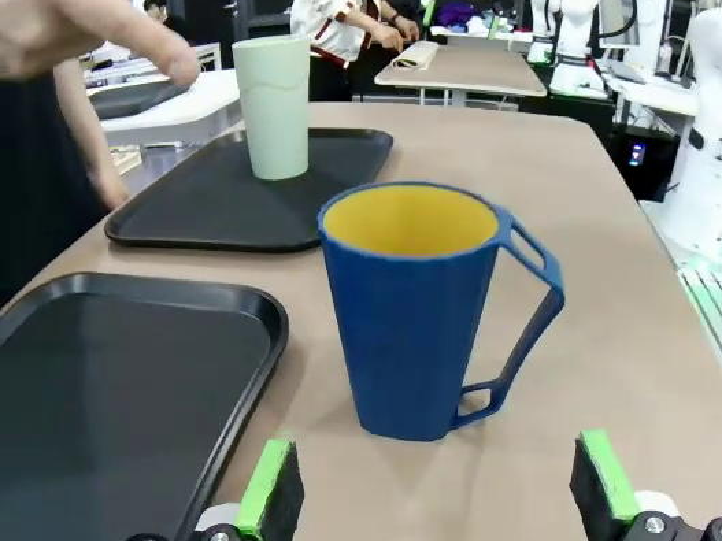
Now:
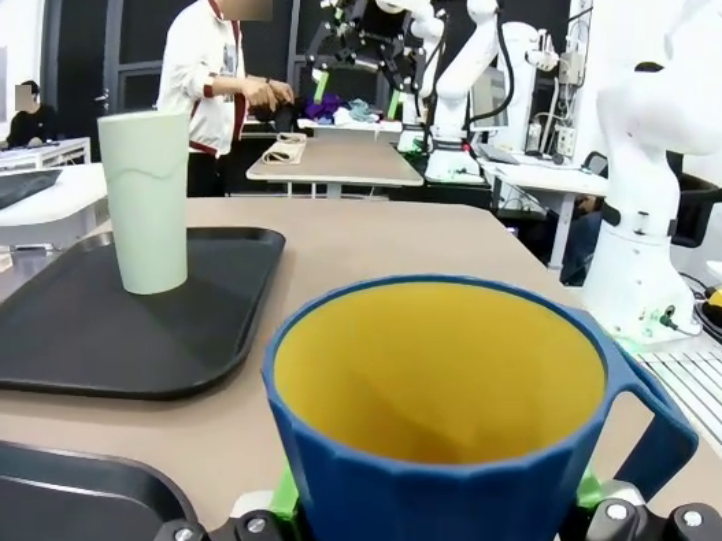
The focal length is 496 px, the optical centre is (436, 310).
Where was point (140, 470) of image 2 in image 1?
[253, 293]
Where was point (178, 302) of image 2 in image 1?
[299, 188]
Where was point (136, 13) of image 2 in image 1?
out of view
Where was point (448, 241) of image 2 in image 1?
[539, 149]
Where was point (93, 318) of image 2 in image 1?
[227, 197]
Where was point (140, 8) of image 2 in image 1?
out of view
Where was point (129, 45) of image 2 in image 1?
out of view
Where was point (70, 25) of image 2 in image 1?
out of view
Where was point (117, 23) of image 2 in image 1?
out of view
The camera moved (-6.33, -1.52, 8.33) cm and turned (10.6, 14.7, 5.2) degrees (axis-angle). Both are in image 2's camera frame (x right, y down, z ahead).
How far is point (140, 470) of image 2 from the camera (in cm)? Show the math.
Match in image 1: (253, 293)
Lens distortion: too large to triangulate
Estimated depth: about 19.7 cm
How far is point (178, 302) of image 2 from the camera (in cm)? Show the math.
Match in image 1: (299, 188)
Lens distortion: too large to triangulate
Estimated depth: about 38.5 cm
